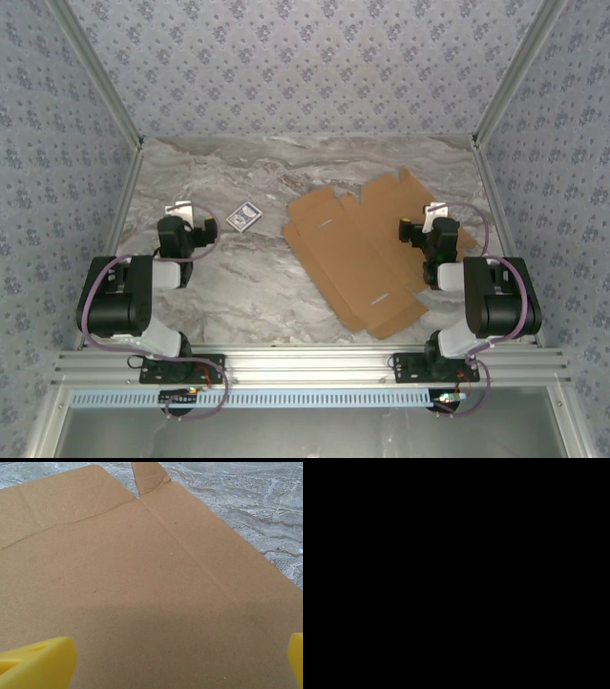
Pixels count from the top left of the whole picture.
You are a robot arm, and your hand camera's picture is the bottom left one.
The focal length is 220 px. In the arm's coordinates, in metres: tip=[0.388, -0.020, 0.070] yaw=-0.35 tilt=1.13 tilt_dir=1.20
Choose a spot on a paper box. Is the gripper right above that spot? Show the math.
Paper box: at (140, 590)
Going straight down, the gripper lands at: (179, 675)
Gap right in the picture ≈ -0.029 m
Gap up in the picture ≈ 0.060 m
Picture right, in the arm's axes = (cos(yaw), sin(yaw)) = (cos(-0.35), sin(-0.35)) = (0.939, -0.343)
Picture up, in the arm's axes = (-sin(yaw), cos(yaw)) = (0.343, 0.939)
Move = gap right * picture right + gap up * picture up = -0.029 * (0.939, -0.343) + 0.060 * (0.343, 0.939) = (-0.007, 0.066) m
Goal = tip + move = (0.388, -0.020) + (-0.007, 0.066) = (0.381, 0.046) m
Length of the move = sqrt((-0.007)^2 + 0.066^2) = 0.066 m
Lined up (within 0.02 m)? 0.066 >= 0.02, so no
